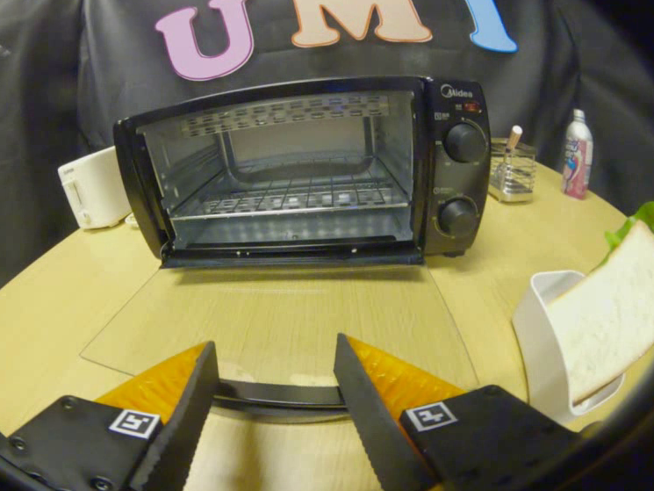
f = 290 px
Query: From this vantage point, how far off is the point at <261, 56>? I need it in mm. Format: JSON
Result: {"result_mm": 556}
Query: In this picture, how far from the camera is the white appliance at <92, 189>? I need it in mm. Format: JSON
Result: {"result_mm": 396}
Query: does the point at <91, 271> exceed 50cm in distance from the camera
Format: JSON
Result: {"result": false}
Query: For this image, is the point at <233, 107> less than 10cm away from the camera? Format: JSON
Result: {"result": false}
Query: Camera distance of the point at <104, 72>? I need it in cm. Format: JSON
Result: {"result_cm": 53.1}
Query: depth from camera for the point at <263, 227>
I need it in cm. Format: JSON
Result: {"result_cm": 29.3}
